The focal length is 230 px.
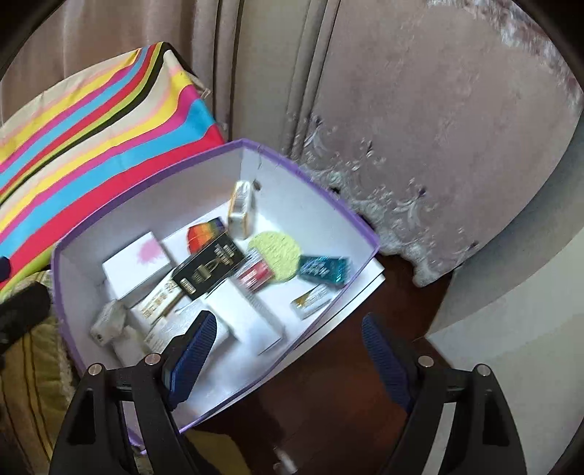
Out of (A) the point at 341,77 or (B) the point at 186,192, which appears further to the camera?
(A) the point at 341,77

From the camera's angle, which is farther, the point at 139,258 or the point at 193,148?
the point at 193,148

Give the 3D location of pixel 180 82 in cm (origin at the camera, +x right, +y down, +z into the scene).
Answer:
(-18.6, -29.6, 27.4)

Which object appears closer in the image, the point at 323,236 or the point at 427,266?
the point at 323,236

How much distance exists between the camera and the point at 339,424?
0.608 metres

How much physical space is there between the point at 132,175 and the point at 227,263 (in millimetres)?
178

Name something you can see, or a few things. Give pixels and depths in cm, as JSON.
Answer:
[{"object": "round yellow-green sponge", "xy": [276, 254], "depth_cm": 31.0}, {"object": "teal sachet", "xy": [325, 270], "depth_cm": 26.8}, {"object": "dark wooden desk", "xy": [350, 384], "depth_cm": 69.4}, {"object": "open cardboard box", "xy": [321, 194], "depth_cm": 25.8}]

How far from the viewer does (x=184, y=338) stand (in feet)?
0.299

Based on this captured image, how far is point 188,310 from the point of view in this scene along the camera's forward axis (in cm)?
20.3

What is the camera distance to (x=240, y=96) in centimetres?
65.2

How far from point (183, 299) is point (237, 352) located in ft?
0.311

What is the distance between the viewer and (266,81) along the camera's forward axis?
0.663 metres

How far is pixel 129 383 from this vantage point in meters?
0.059

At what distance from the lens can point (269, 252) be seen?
0.309 metres

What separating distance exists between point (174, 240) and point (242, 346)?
0.607 feet

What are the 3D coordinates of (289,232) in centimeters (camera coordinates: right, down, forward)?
(0.3, -2.9, 33.6)

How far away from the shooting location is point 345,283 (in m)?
0.262

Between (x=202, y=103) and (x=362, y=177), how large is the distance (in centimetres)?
71.1
